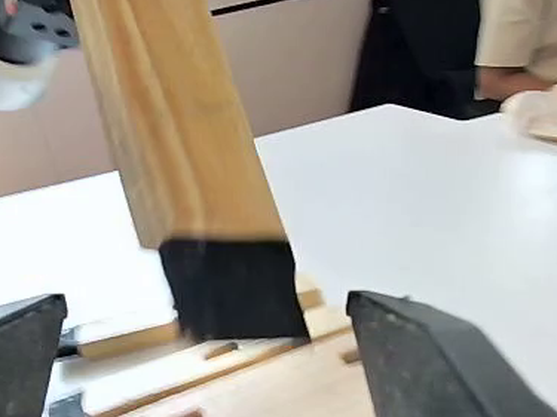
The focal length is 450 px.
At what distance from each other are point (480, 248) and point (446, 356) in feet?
1.333

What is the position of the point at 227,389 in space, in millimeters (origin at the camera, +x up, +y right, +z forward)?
(-117, -32, 277)

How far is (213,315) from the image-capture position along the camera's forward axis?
0.110 meters

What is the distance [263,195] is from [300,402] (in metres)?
0.178

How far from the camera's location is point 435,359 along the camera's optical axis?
0.068 m

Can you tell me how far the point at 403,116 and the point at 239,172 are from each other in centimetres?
80.8

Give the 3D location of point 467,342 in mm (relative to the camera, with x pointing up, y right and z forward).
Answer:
(-20, 28, 69)

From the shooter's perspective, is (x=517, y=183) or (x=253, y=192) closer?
(x=253, y=192)

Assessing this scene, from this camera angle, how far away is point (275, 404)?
260 millimetres

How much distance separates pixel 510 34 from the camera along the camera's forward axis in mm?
1157

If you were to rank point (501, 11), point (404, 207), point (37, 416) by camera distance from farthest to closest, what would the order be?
point (501, 11) → point (404, 207) → point (37, 416)

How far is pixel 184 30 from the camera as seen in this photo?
13.8 centimetres

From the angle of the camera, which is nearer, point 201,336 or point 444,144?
point 201,336

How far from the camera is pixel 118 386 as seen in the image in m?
0.288

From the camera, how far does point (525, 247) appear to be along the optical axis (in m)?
0.434

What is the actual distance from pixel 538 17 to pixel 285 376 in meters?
1.151

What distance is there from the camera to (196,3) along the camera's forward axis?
0.474 ft

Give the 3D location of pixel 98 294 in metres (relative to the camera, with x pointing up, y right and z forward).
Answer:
(-0.086, -0.183, 0.435)

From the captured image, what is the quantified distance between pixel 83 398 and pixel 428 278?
296mm

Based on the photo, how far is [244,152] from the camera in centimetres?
13.1

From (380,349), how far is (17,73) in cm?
24.9

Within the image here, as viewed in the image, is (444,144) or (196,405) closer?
(196,405)

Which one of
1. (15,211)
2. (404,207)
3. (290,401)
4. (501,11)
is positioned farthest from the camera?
(501,11)
